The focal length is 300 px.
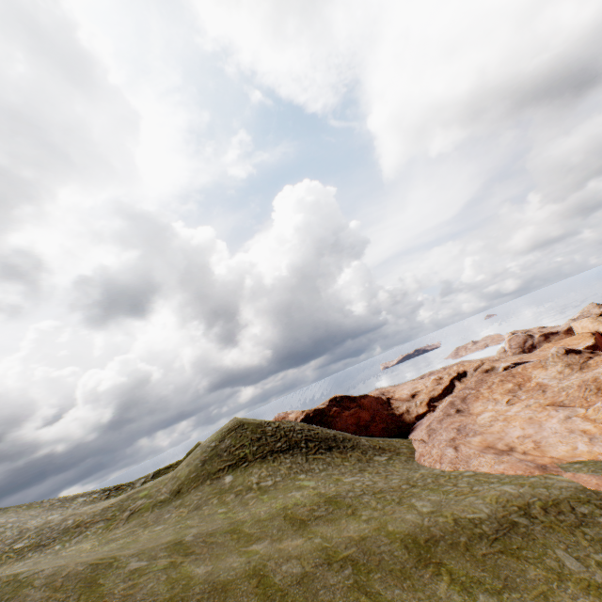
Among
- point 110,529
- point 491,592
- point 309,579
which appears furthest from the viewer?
point 110,529

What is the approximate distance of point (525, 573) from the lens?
1095 cm

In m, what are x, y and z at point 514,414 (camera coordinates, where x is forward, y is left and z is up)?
(30.73, -21.85, -11.57)

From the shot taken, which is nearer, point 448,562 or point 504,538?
point 448,562

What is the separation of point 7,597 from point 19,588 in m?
0.52

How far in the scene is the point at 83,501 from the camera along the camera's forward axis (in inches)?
1770

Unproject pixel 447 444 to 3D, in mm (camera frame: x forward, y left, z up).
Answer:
(27891, -13553, -13292)

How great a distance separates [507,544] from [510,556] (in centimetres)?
82

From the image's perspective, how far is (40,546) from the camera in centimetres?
2520

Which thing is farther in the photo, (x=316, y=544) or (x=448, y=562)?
(x=316, y=544)

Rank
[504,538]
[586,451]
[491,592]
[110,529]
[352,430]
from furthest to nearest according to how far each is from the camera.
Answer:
1. [352,430]
2. [110,529]
3. [586,451]
4. [504,538]
5. [491,592]

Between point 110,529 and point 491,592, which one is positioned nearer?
point 491,592

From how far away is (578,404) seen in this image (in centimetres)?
2847

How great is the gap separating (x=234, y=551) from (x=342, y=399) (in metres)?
37.9

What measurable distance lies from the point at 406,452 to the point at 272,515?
1986 cm

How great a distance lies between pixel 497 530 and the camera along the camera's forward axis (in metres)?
13.6

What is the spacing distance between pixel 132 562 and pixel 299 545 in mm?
7860

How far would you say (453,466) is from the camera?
24625 mm

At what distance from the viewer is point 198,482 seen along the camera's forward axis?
97.4 feet

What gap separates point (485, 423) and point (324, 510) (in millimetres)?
21938

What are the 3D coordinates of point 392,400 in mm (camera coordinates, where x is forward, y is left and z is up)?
(62750, -19119, -20688)

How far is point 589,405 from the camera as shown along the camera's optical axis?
27203 millimetres

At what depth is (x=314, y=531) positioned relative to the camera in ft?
51.1
